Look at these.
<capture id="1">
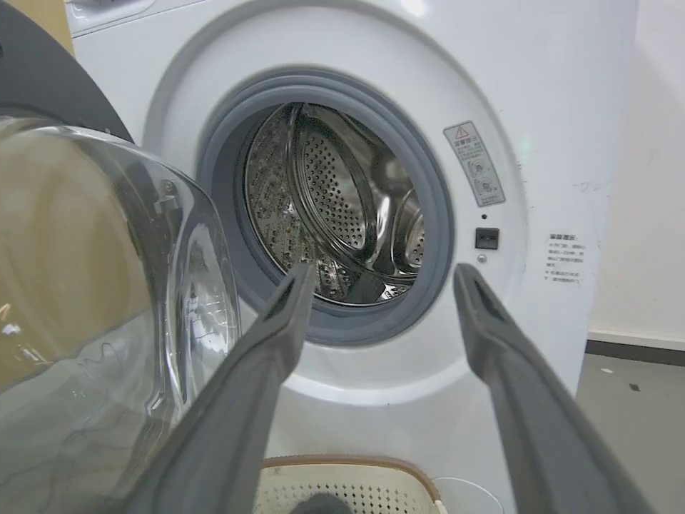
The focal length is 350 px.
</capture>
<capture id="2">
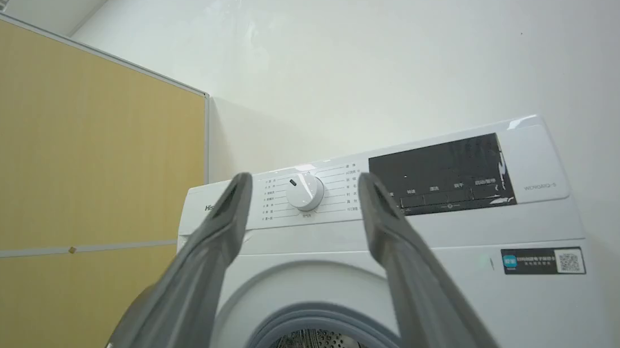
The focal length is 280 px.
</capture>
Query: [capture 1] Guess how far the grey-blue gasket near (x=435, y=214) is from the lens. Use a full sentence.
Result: The camera depth at the grey-blue gasket near (x=435, y=214) is 344 mm.
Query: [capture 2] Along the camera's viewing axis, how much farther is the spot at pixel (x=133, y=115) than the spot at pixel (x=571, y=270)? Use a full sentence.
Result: The camera's distance to the spot at pixel (x=133, y=115) is greater than its distance to the spot at pixel (x=571, y=270) by 670 mm.
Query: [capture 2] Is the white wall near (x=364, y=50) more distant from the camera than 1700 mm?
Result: no
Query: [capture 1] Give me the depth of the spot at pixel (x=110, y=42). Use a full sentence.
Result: From where the picture was taken, the spot at pixel (x=110, y=42) is about 425 mm away.
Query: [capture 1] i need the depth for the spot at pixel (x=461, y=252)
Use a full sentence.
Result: Measured from the camera, the spot at pixel (x=461, y=252) is 352 mm away.
